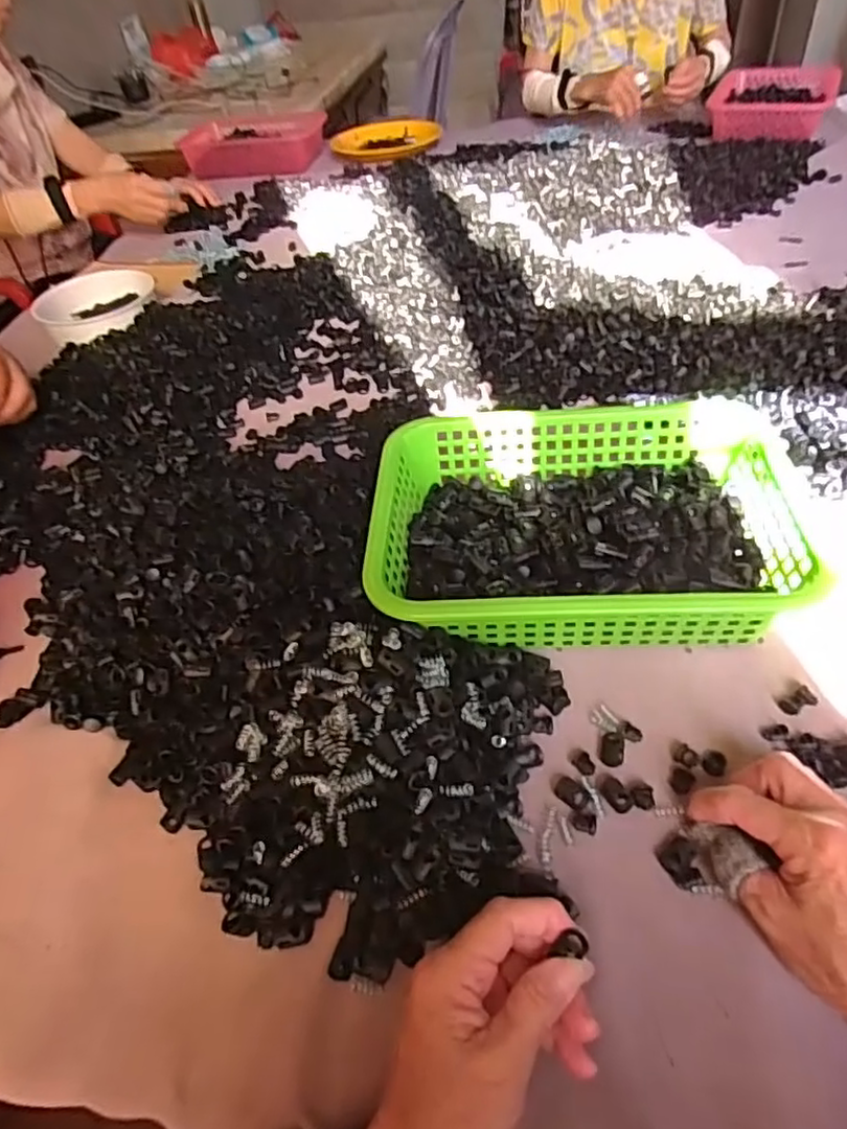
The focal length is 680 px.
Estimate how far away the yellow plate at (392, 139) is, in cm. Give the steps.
Edges: (332, 153), (442, 129)
Actual size ~ 24.7 cm
Size in the image = sqrt((442 - 332)**2 + (153 - 129)**2) = 113 px
Depth = focal length * actual size / size in the image = 680 * 24.7 / 113 = 148.6 cm
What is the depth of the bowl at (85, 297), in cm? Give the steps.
Edges: (38, 322), (154, 279)
Actual size ~ 17.7 cm
Size in the image = sqrt((154 - 38)**2 + (322 - 279)**2) = 124 px
Depth = focal length * actual size / size in the image = 680 * 17.7 / 124 = 97.1 cm
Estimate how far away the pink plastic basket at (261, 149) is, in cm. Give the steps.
Edges: (179, 147), (325, 138)
Actual size ~ 32.4 cm
Size in the image = sqrt((325 - 179)**2 + (147 - 138)**2) = 146 px
Depth = focal length * actual size / size in the image = 680 * 32.4 / 146 = 150.9 cm
